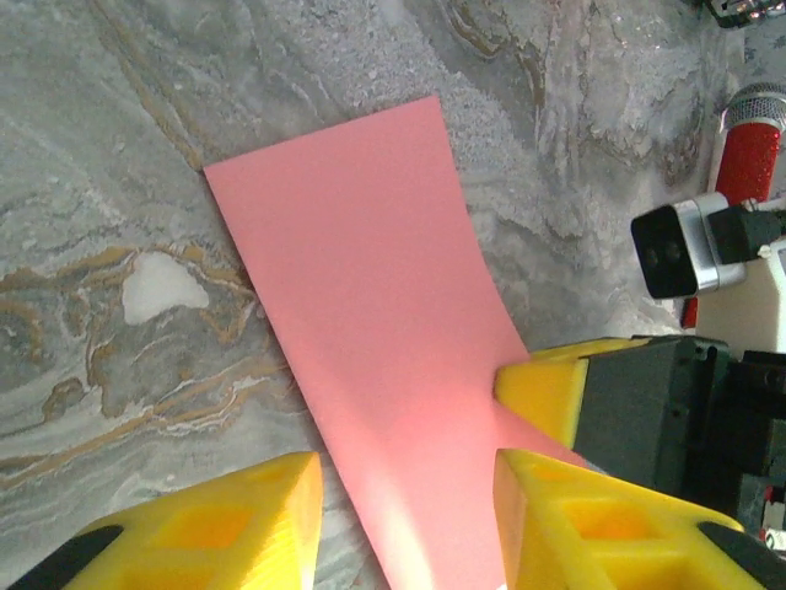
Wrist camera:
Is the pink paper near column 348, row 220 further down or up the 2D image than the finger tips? up
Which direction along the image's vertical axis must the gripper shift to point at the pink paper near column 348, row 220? up
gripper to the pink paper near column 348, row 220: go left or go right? left
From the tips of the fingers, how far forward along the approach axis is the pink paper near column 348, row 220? around 4 inches
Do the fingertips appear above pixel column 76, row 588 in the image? yes
